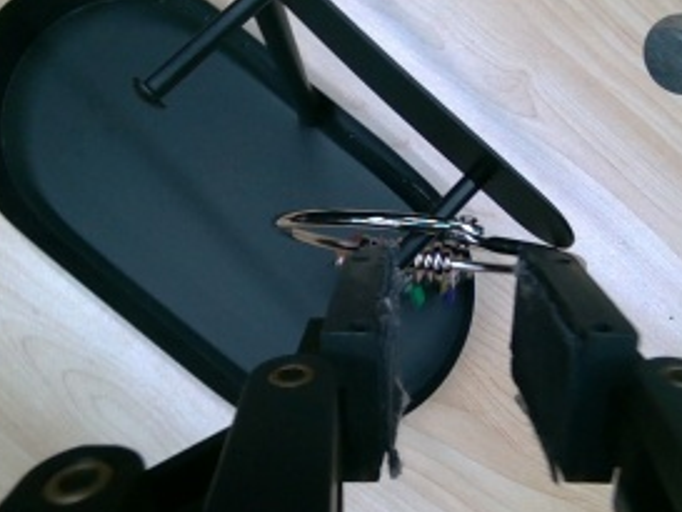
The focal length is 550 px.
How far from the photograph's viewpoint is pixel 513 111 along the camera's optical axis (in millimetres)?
310

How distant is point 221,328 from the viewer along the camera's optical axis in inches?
12.35

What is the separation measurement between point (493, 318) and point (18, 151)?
0.283m

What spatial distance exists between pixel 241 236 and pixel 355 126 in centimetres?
8.9

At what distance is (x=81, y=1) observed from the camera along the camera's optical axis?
0.323 meters

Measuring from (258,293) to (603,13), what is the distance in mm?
261

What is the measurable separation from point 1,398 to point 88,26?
214 millimetres

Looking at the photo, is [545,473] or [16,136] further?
[16,136]

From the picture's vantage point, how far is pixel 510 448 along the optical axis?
29.8 cm

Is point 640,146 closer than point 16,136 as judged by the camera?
Yes

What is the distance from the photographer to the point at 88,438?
0.318 meters

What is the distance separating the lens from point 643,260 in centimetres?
29.9

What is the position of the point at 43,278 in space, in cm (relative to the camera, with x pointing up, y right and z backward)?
(-1.3, -16.4, -32.6)

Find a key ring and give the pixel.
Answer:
[383, 226]

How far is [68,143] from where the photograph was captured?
12.88 inches

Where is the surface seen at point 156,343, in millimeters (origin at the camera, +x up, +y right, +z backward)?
(-49, -101, -317)

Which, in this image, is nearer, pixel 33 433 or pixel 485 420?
pixel 485 420

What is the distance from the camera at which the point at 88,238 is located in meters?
0.323
